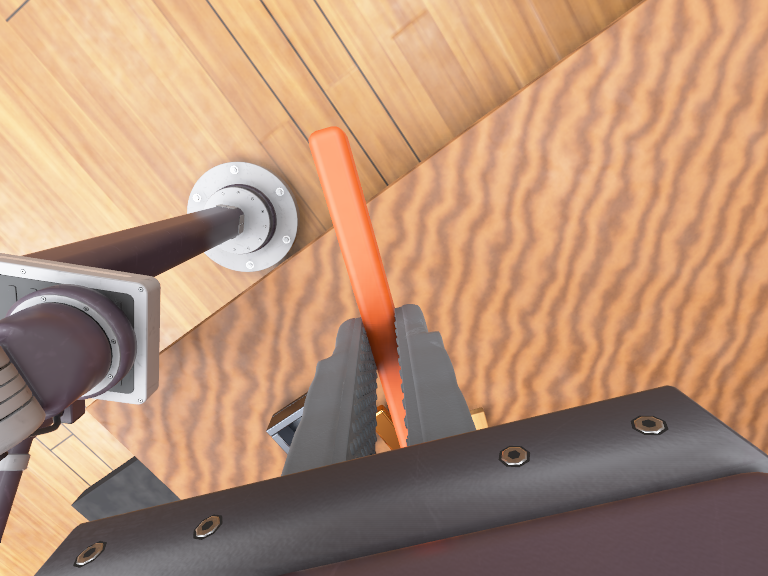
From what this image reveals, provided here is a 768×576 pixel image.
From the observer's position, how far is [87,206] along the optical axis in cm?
137.7

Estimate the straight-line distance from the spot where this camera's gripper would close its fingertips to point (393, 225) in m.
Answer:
0.373

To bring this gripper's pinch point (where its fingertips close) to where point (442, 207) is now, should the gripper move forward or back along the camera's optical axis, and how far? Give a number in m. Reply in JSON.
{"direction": "forward", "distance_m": 0.352}

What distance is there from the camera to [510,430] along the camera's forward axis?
0.228 feet

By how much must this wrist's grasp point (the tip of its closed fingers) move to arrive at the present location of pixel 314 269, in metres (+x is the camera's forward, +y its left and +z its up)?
(0.373, 0.095, 0.047)

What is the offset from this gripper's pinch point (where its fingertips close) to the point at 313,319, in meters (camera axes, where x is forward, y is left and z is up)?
(0.393, 0.099, -0.023)

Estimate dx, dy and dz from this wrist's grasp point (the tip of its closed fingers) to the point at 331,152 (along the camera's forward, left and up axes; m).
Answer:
(-0.032, 0.020, 0.072)

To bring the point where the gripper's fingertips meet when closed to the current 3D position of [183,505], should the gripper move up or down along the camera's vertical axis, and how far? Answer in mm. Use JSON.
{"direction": "down", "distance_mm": 17}

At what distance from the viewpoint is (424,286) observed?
567 millimetres

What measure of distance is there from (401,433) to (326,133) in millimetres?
131

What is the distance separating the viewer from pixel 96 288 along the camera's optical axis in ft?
1.459

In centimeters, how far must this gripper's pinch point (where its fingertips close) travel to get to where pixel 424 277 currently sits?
38.4

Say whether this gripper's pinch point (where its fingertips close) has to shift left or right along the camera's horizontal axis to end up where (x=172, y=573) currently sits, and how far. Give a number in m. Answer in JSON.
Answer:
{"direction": "left", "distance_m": 0.031}

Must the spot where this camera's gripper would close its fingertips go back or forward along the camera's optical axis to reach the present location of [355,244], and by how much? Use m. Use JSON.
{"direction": "back", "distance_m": 0.023}

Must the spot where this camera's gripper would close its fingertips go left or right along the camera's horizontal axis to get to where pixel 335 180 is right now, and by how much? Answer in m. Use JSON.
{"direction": "left", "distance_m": 0.019}

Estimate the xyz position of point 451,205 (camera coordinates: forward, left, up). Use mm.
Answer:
(536, -88, 107)

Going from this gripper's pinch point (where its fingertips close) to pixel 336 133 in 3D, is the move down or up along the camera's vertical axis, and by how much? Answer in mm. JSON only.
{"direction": "up", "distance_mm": 78}

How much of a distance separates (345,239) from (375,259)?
0.014 m

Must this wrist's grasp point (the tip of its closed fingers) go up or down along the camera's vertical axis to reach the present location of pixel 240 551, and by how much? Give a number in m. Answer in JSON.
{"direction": "down", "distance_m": 0.017}
